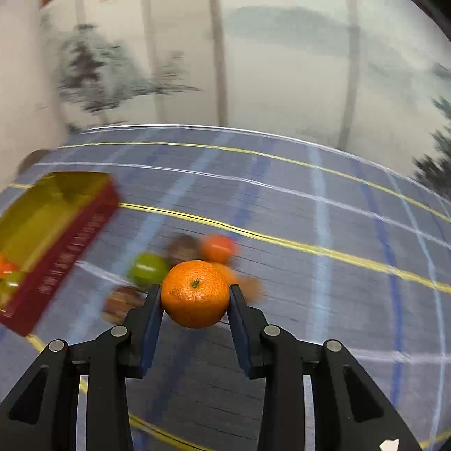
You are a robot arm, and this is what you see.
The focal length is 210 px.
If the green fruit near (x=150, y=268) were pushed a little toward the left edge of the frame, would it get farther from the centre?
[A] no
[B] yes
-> B
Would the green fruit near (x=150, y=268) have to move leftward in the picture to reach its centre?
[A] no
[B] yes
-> A
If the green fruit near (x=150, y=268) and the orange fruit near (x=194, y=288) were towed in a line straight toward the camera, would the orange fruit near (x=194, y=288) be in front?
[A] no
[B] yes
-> B
